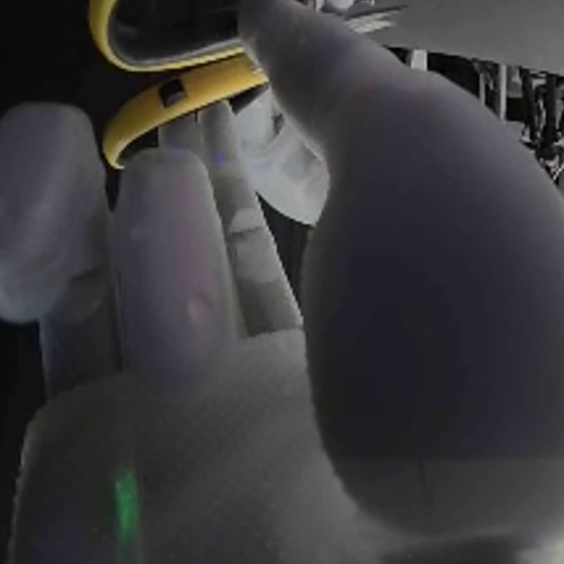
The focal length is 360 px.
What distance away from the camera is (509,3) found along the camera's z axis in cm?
34.3

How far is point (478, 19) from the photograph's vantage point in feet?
1.315

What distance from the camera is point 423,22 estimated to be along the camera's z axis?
0.451 meters

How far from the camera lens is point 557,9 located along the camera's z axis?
318 mm

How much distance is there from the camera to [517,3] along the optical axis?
1.112 ft

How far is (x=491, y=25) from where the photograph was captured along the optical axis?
40.5 cm
